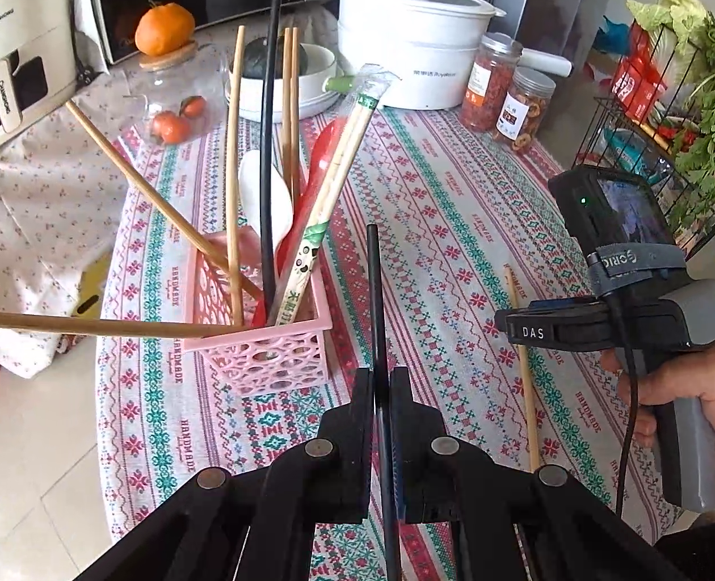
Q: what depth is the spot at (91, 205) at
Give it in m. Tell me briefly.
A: From the viewpoint of this photo, the spot at (91, 205) is 0.502m away.
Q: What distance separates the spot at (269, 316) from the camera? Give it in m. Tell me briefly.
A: Looking through the camera, the spot at (269, 316) is about 0.205m away.
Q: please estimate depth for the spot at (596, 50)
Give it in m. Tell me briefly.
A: From where the picture was taken, the spot at (596, 50) is about 1.639m away.
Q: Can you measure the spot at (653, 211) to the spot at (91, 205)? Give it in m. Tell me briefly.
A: Taking depth into account, the spot at (653, 211) and the spot at (91, 205) are 0.781m apart.
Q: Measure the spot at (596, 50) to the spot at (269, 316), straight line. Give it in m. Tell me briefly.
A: Straight-line distance, the spot at (596, 50) to the spot at (269, 316): 2.897m.
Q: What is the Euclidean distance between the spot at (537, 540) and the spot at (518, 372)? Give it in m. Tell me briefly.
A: The actual distance between the spot at (537, 540) and the spot at (518, 372) is close to 0.229m.
